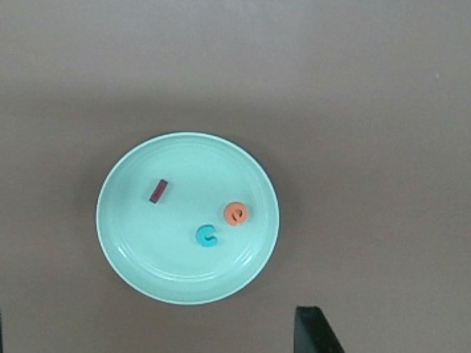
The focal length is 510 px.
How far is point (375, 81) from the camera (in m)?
0.55
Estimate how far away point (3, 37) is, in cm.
54.6
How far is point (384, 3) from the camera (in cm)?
53.2
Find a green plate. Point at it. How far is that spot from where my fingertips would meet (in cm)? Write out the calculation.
Where the fingertips would meet: at (149, 319), depth ≈ 16.4 cm
Green plate: at (152, 246), depth ≈ 58.3 cm
Forward = object depth − fingertip depth = 58.3 − 16.4 = 41.9 cm
Right of the fingertips ≈ -2.2 cm
Down from the fingertips ≈ 7.5 cm
Straight-line distance = √(forward² + right² + down²) = √(41.9² + (-2.2)² + 7.5²) = 42.6 cm
